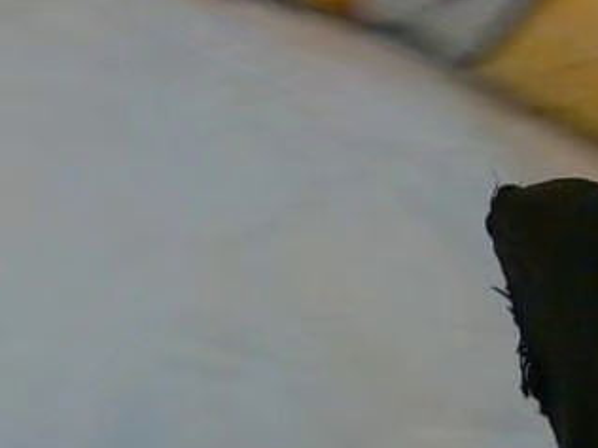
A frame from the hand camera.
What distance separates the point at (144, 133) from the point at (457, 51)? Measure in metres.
0.174m
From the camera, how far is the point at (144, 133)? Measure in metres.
0.372m
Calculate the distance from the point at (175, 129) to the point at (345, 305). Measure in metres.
0.130m
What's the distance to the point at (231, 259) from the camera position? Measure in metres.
0.317m
